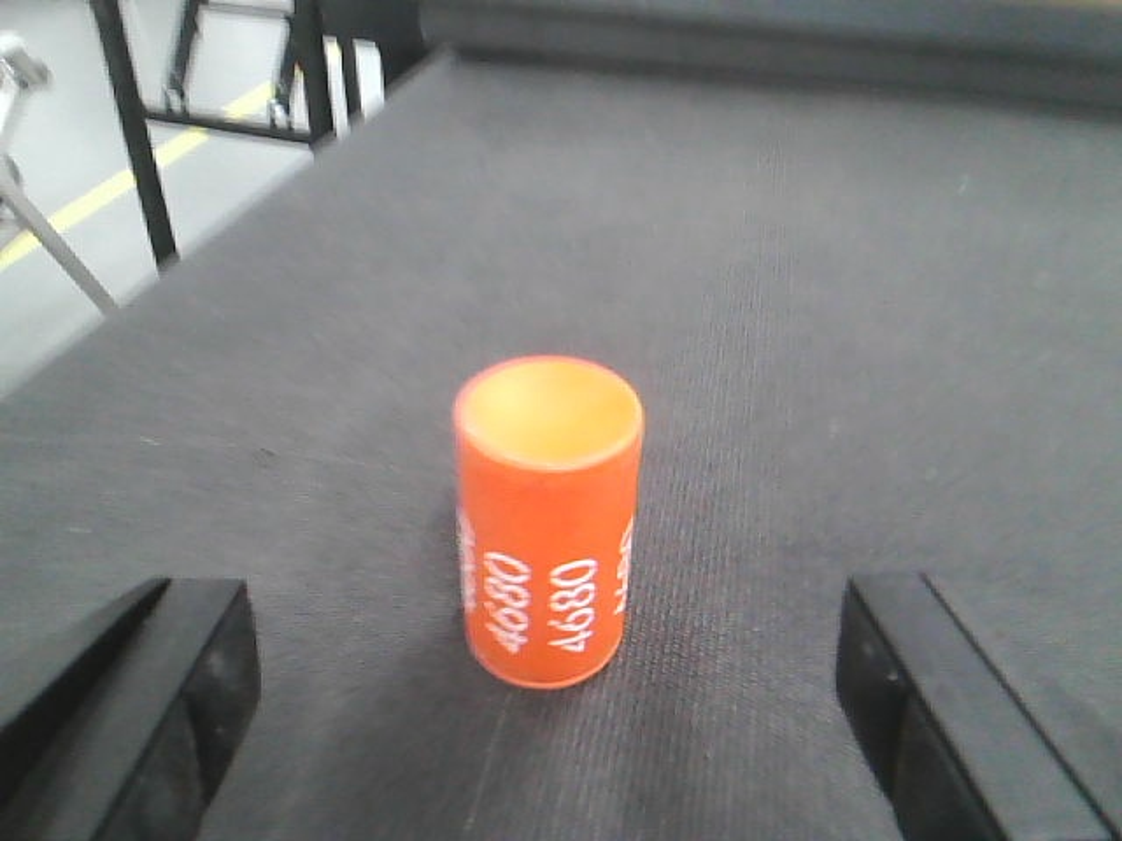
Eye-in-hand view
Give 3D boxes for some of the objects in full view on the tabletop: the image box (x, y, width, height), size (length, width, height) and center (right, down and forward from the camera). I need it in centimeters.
1. orange cylinder: [454, 356, 189, 333], [5.0, 4.0, 7.9], [-0.5, 2.4, 21.6] cm

